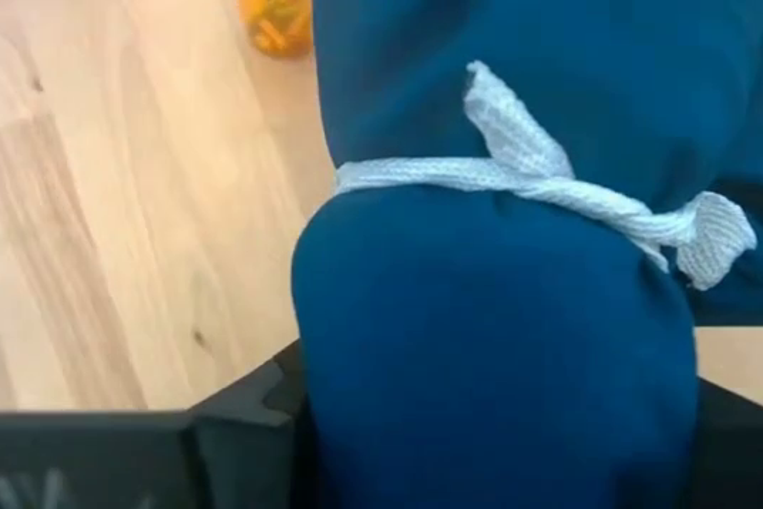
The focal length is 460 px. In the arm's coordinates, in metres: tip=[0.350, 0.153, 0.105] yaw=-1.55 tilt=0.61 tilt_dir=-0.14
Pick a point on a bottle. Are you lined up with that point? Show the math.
Bottle: pixel (282, 42)
Spot straight below the gripper: (447, 336)
Offset right in the picture ≈ -0.062 m
Offset up in the picture ≈ 0.153 m
Picture right, in the arm's axes = (cos(yaw), sin(yaw)) = (cos(-1.55), sin(-1.55)) = (0.021, -1.000)
Picture up, in the arm's axes = (-sin(yaw), cos(yaw)) = (1.000, 0.021)
Move = offset right × picture right + offset up × picture up = -0.062 × (0.021, -1.000) + 0.153 × (1.000, 0.021) = (0.152, 0.065) m
Target = tip + move = (0.350, 0.153) + (0.152, 0.065) = (0.502, 0.218) m
Distance to move = √(0.152² + 0.065²) = 0.165 m
Lined up (within 0.02 m)? 0.165 ≥ 0.02, so no
